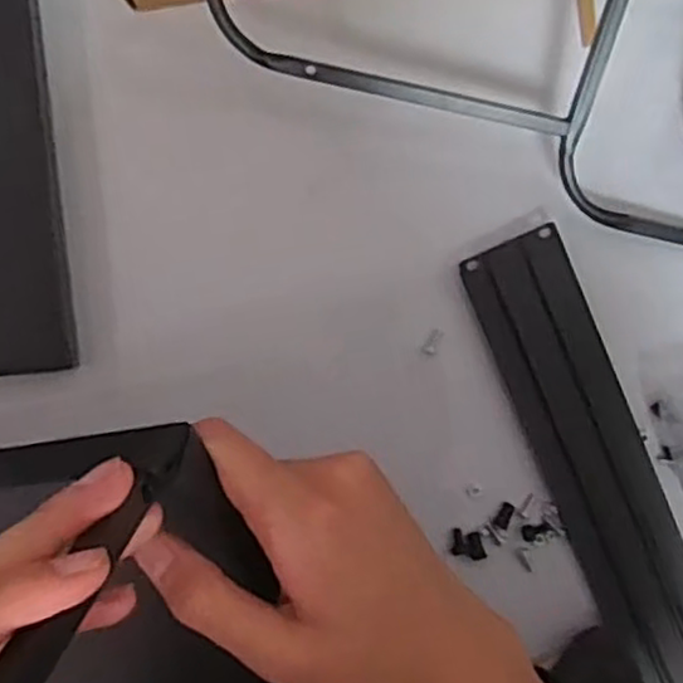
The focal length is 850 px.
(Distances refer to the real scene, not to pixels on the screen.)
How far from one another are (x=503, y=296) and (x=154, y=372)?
0.240m

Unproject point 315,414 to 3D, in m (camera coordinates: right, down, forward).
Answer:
(-0.017, 0.051, 0.585)

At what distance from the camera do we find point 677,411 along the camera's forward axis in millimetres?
560

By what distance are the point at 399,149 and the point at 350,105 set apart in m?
0.042

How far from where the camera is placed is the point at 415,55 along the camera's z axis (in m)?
0.573

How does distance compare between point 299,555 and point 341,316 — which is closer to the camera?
point 299,555

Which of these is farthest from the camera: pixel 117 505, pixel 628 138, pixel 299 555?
pixel 628 138

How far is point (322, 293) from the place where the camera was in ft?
1.913

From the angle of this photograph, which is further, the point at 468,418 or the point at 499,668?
the point at 468,418

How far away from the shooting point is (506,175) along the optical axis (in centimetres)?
56.3

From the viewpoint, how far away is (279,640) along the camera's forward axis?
27.9cm

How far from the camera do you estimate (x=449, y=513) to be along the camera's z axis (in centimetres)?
57.6

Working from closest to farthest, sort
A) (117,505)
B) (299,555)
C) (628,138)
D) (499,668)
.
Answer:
(117,505), (299,555), (499,668), (628,138)

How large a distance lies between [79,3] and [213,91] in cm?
10.0

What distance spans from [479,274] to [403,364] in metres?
0.079

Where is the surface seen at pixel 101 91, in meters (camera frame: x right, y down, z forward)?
(-0.155, -0.161, 0.575)

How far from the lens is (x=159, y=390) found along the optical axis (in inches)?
23.00

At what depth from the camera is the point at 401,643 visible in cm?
29.3

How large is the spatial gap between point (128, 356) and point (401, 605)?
13.37 inches

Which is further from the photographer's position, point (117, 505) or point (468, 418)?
point (468, 418)

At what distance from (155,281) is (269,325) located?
0.081m

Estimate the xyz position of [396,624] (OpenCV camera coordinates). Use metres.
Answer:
(0.020, 0.099, 0.293)

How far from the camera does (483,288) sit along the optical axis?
563mm
